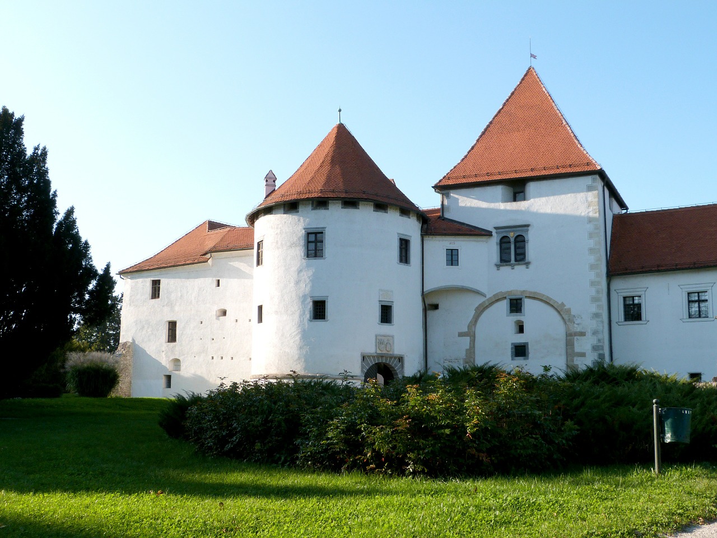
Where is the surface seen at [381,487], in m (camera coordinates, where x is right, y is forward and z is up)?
(0.31, 10.20, -2.96)

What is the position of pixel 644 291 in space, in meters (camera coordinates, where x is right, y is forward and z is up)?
(10.70, 28.11, -0.85)

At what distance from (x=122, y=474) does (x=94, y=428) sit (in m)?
8.20

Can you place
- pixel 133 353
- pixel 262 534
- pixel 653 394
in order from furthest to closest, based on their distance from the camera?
pixel 133 353 → pixel 653 394 → pixel 262 534

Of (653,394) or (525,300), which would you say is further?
(525,300)

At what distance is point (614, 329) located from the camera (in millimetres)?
28438

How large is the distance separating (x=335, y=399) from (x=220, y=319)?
65.1ft

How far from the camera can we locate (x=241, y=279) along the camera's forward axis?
3241 cm

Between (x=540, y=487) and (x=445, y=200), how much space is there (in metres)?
22.2

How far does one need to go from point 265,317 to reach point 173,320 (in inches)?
322

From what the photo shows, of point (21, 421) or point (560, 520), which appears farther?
point (21, 421)

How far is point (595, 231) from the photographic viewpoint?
2828 centimetres

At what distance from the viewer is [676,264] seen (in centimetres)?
2759

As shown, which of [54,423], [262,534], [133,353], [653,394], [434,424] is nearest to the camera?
[262,534]

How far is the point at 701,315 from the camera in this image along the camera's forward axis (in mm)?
26875

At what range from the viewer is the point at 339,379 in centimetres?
2625

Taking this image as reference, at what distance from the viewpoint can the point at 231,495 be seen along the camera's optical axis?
9.87 m

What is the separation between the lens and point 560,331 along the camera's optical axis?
2814 centimetres

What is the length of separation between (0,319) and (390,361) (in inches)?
511

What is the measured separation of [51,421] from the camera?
2177 cm

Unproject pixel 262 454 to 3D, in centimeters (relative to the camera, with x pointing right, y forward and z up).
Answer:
(-165, 1294, -319)

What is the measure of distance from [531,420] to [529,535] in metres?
4.30
